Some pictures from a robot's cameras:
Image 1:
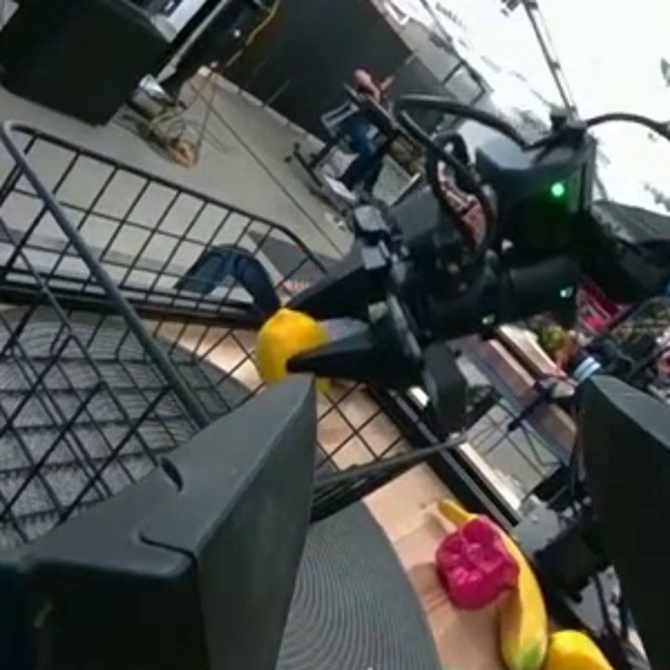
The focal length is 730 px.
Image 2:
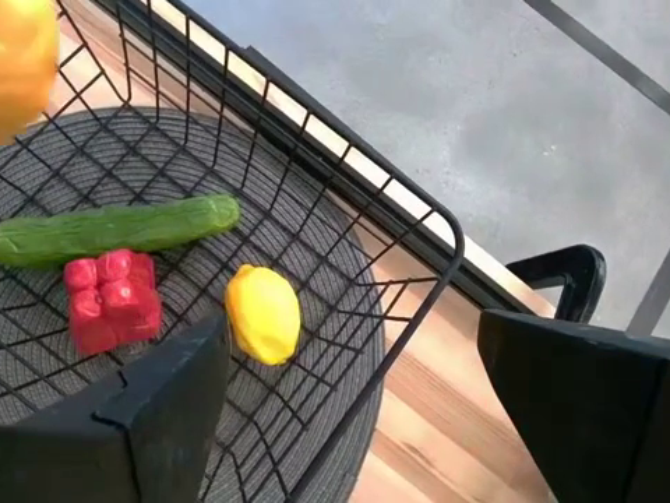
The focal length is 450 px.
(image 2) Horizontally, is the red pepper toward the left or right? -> Left
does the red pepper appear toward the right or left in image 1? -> Right
